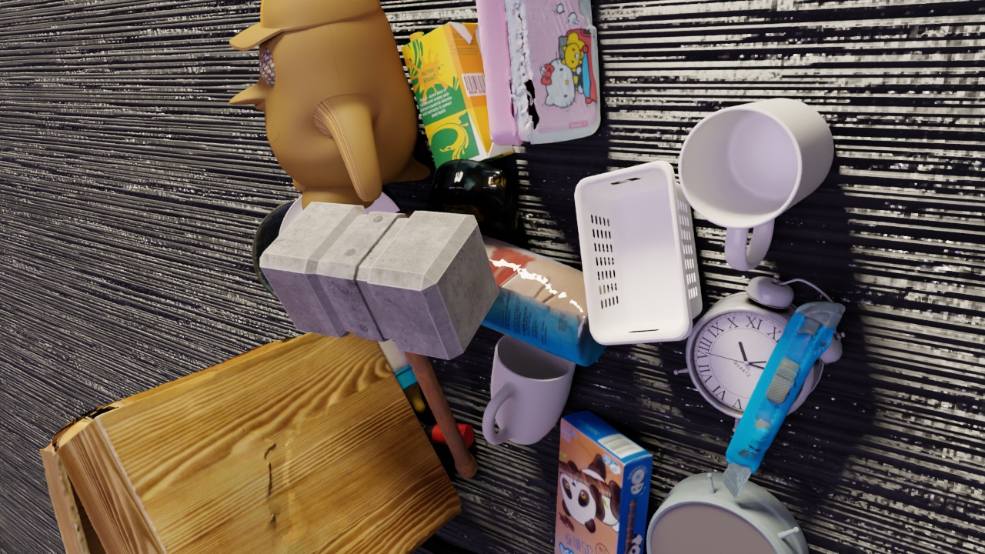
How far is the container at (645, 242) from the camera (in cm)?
53.5
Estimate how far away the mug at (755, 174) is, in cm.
46.4
